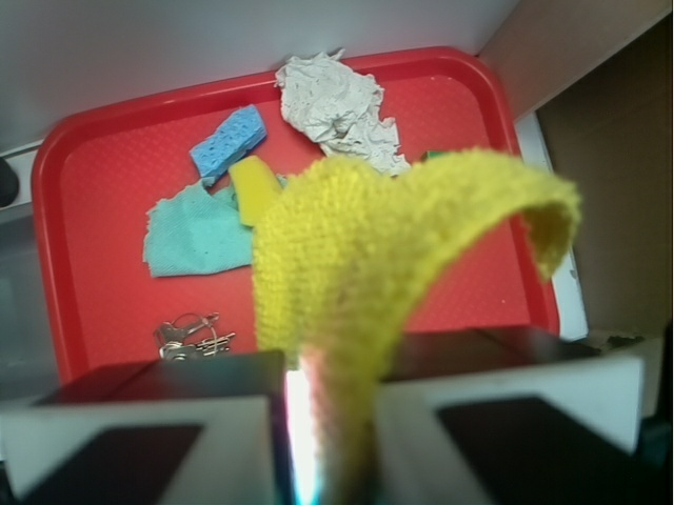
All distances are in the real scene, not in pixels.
Distance between pixel <39, 204> and pixel <96, 183> please
4.8 centimeters
Distance between pixel <519, 289> and pixel <501, 240> please
4.8 centimeters
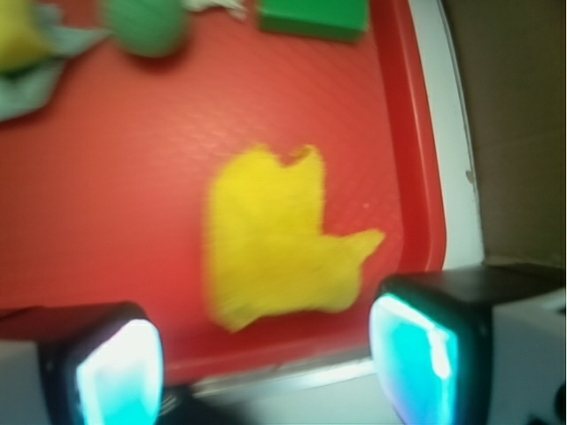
Distance between pixel <429, 215> and pixel <362, 47> please
13.2 centimeters
Distance between pixel <436, 41> and pixel <214, 83> please
17.1 centimeters
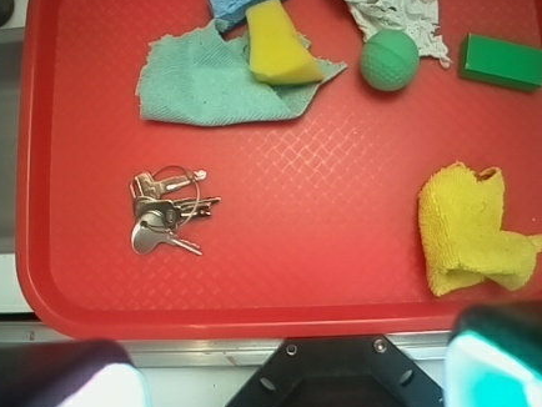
Distance between pixel <142, 237> and pixel <44, 262> please
7.5 centimeters
Distance between pixel <297, 336> and pixel <277, 20> please
21.8 centimeters
